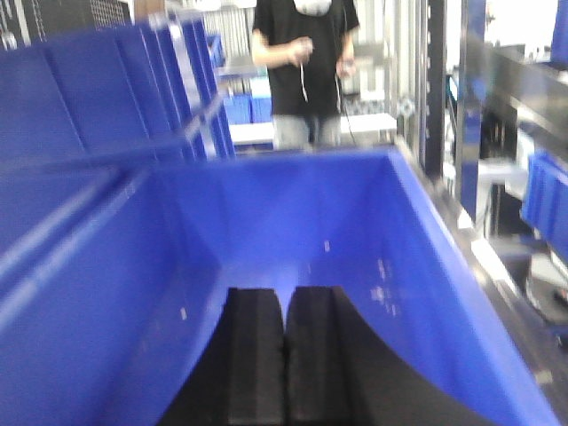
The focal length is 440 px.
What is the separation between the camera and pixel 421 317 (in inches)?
16.67

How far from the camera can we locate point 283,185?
1.977ft

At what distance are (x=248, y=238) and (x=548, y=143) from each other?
0.434 m

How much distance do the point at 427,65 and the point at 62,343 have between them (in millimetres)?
806

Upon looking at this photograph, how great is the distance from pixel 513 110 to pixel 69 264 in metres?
0.675

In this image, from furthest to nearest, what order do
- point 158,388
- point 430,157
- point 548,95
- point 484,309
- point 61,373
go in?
point 430,157
point 548,95
point 158,388
point 61,373
point 484,309

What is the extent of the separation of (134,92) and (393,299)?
17.23 inches

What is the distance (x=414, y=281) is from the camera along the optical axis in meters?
0.442

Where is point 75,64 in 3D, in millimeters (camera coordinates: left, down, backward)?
(276, -178, -589)

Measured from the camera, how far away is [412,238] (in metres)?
0.438

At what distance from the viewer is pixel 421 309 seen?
1.382 ft

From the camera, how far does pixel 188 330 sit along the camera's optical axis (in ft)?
1.767

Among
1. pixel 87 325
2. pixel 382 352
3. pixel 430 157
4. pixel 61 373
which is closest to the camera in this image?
pixel 382 352

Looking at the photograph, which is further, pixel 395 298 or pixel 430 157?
pixel 430 157

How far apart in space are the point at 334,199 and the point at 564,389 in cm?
32.5

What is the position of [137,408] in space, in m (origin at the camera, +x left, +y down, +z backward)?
(0.146, 0.209, -0.441)

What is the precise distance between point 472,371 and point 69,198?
55.8cm

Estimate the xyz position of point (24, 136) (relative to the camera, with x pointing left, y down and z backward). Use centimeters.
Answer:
(37.2, -9.0, -63.6)

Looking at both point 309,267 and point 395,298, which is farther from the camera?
point 309,267

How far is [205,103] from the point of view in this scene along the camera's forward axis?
79.6 cm

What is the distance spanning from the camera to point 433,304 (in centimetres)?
37.1

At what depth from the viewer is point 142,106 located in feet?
1.998
